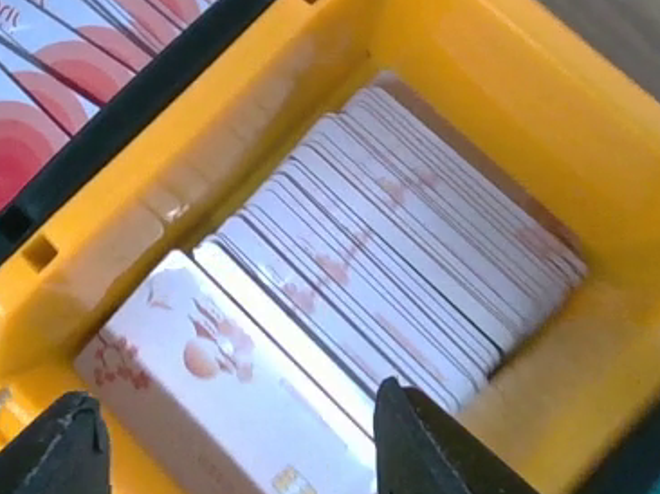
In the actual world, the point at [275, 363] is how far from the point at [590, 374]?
distance from the point at [275, 363] to the point at [590, 374] is roughly 8.6 cm
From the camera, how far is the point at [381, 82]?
The estimated depth of the point at [381, 82] from the camera is 22.5 cm.
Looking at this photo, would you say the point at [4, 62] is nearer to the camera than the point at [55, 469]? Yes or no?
no
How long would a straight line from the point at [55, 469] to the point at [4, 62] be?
The direct distance between the point at [55, 469] and the point at [4, 62] works out to 18.2 cm.
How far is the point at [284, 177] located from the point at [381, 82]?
A straight line from the point at [284, 177] to the point at [381, 82] would be 4.5 cm long.
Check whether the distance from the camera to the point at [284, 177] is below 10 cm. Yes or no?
no
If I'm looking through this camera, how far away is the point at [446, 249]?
The scene depth at the point at [446, 249] is 21.8 cm.
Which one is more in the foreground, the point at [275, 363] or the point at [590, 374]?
Of the point at [275, 363] and the point at [590, 374], the lower depth value goes to the point at [590, 374].
